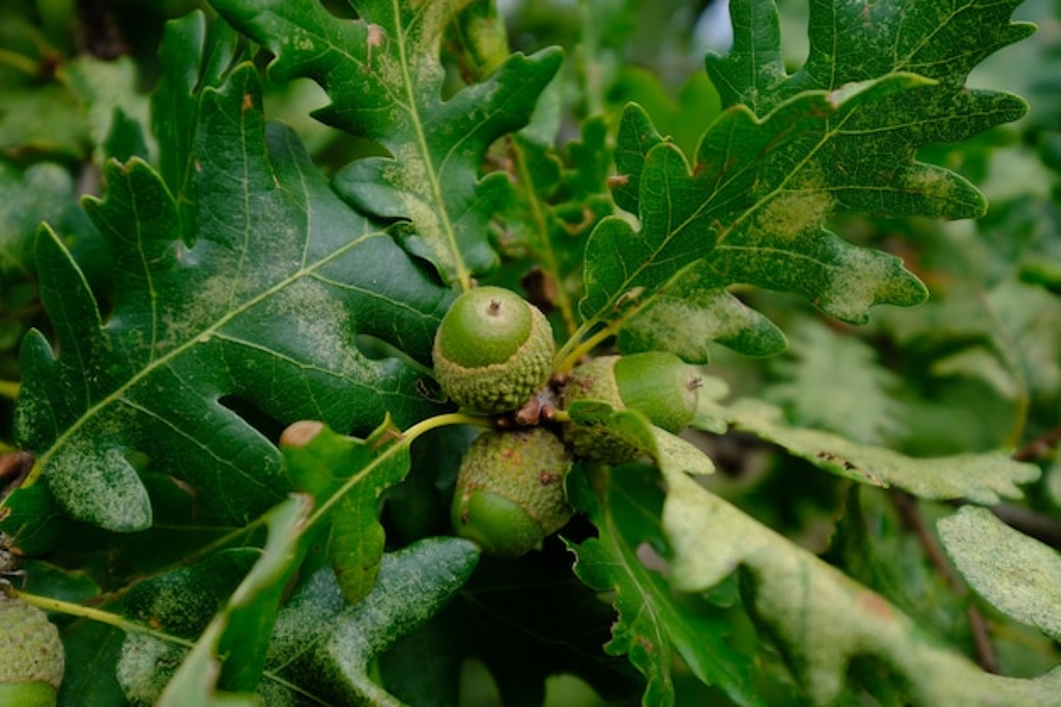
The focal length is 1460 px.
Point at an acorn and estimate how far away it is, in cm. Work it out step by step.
Pixel: (629, 392)
Edges: (563, 429), (695, 370)
Apparent size = √((695 − 563)² + (429 − 370)²) = 145 px
Physical size ≈ 2.2 cm
Depth = focal length × physical size ÷ apparent size = 1460 × 2.2 ÷ 145 = 22.2 cm
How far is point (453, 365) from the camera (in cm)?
21.5
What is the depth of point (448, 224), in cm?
23.4
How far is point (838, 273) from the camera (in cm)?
22.3
